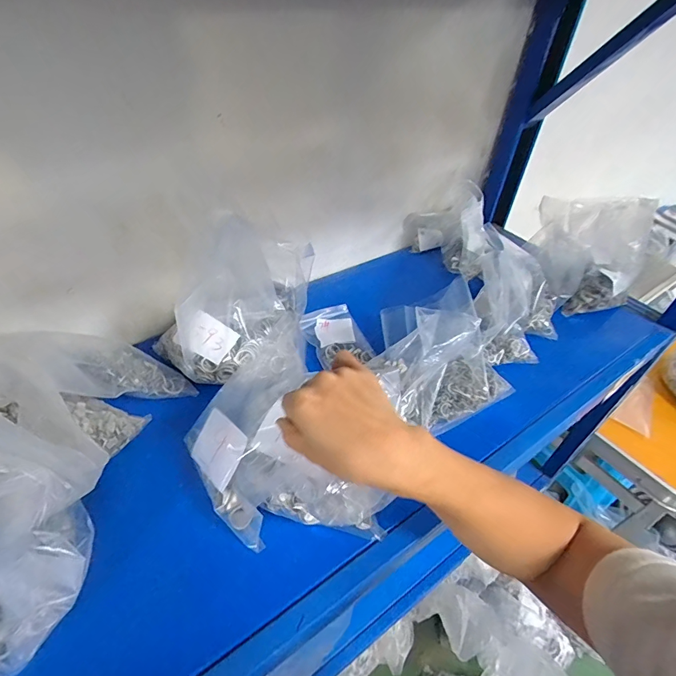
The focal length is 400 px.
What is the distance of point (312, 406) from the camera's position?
10.73 inches

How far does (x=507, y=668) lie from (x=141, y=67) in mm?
1347

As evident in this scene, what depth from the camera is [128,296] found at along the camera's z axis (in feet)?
1.649

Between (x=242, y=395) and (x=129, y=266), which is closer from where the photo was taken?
(x=242, y=395)

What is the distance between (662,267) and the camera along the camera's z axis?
1205 mm

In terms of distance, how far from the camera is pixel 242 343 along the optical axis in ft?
1.564

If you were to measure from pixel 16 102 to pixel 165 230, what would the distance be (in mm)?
167

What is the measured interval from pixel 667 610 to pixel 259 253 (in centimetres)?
50.7

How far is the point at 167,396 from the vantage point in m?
0.477

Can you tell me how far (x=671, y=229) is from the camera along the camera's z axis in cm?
134.9

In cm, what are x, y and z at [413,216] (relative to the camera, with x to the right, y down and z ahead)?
(13.4, -21.6, 71.8)

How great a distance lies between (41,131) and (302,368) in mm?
356

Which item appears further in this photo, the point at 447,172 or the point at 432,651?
the point at 432,651

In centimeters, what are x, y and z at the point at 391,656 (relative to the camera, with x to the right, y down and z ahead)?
(12.8, 76.7, 96.9)

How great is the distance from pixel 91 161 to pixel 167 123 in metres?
0.088

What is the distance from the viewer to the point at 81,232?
443mm

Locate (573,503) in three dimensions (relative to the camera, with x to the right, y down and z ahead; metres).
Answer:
(0.789, 0.555, 1.349)

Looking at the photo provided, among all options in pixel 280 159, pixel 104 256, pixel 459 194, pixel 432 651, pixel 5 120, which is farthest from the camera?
pixel 432 651

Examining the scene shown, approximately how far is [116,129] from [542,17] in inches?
24.48

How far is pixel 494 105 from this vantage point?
0.700 metres

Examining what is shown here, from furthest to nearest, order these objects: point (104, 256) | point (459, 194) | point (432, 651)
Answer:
point (432, 651), point (459, 194), point (104, 256)

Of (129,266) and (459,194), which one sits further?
(459,194)

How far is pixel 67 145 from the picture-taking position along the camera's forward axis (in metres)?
0.396
